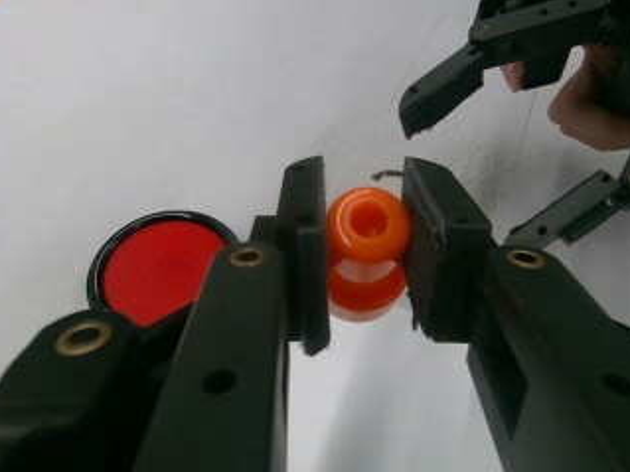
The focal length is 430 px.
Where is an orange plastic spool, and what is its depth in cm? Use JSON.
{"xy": [370, 230], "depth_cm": 10.7}
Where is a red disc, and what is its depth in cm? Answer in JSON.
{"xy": [160, 259], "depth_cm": 19.6}
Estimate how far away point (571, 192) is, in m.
0.145
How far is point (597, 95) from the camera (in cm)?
21.5
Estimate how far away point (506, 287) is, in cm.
7.1
